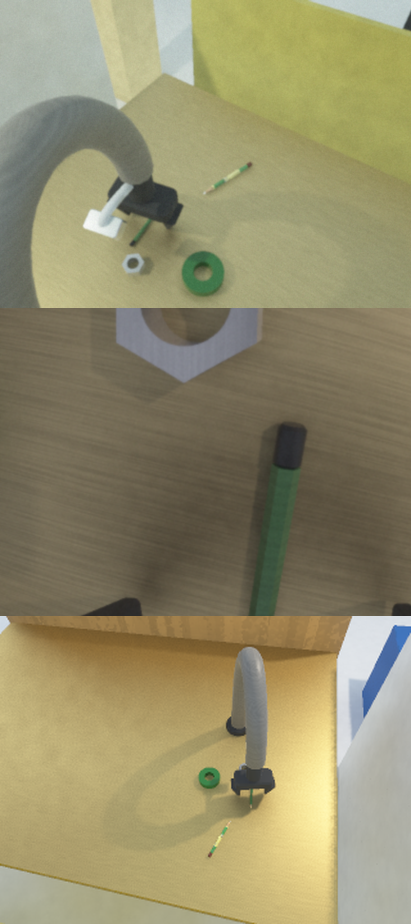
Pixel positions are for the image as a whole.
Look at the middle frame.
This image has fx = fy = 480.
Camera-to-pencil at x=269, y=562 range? Approximately 12.7 centimeters
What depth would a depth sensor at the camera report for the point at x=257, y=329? Approximately 10.1 centimeters
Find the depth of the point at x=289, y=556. Approximately 13.3 centimeters
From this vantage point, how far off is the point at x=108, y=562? Approximately 14.5 centimeters
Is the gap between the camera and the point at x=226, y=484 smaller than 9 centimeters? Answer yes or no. No
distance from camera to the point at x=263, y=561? Approximately 12.8 centimeters
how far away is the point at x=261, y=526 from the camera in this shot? Approximately 13.2 centimeters
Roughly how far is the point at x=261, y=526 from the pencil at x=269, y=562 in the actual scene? Approximately 1.1 centimeters
